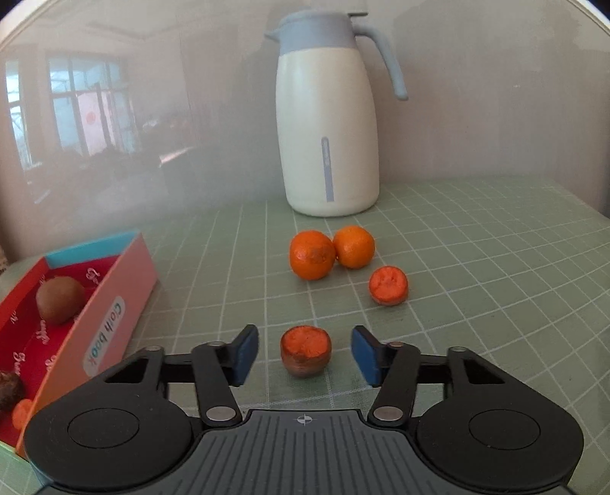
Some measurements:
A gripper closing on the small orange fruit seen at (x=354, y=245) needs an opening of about 35 millimetres.
